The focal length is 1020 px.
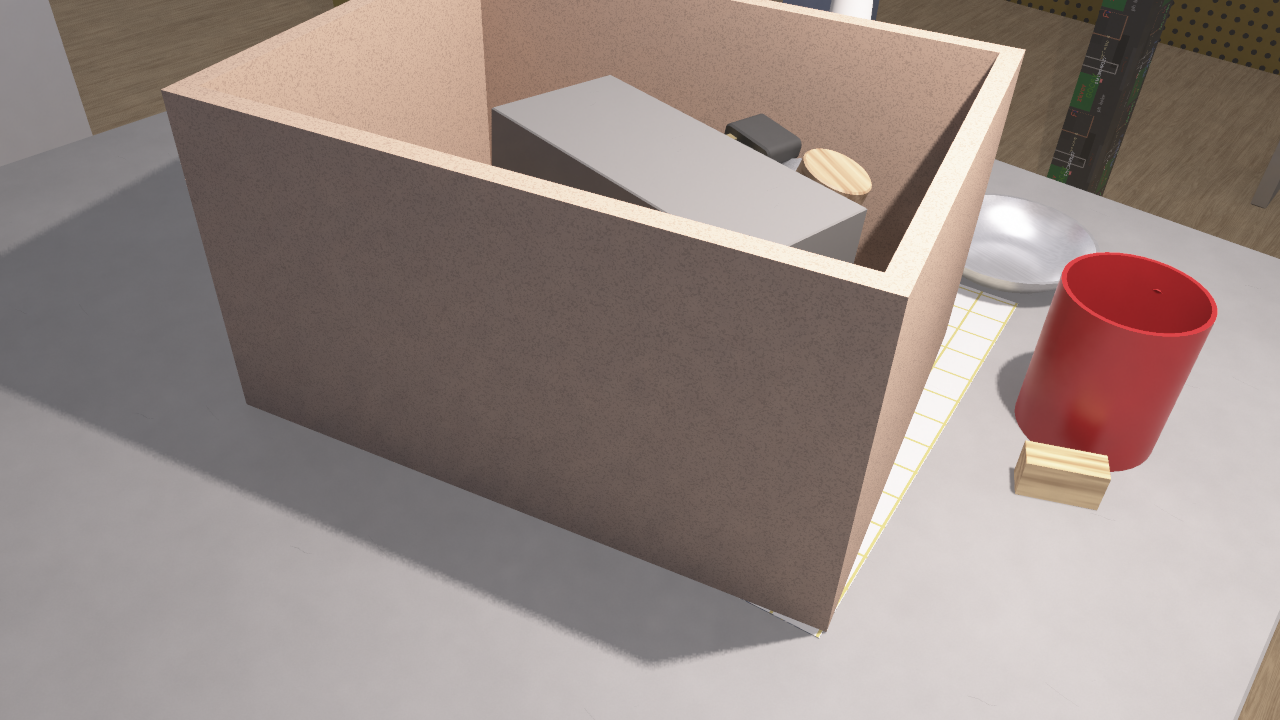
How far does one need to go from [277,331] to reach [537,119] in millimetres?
202

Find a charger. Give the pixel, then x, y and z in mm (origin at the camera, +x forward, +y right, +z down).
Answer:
[765,137], at (650, 80, -143)

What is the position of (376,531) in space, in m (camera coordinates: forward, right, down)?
(0.592, -0.154, 0.100)

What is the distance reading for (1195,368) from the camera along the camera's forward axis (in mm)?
741

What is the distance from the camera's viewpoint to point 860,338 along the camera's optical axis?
43.1cm

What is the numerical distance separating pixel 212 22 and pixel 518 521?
3026 mm

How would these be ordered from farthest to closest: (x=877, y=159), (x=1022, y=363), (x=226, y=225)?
(x=1022, y=363) → (x=877, y=159) → (x=226, y=225)

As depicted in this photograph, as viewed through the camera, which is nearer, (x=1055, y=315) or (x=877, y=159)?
(x=1055, y=315)

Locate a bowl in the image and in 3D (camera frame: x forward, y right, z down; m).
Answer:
(1023,245), at (0.856, 0.324, -0.097)

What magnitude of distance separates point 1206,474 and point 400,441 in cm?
51.3

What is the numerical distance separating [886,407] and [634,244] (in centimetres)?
13.9

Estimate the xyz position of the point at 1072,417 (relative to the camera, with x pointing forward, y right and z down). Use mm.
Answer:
(638, 272, 36)

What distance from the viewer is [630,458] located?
0.537 metres

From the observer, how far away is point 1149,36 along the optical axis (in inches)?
76.09

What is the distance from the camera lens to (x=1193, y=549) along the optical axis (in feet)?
1.980

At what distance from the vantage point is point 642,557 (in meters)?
0.580

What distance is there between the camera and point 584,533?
59.1 cm

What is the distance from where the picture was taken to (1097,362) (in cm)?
60.9

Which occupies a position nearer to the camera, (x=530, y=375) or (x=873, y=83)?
(x=530, y=375)
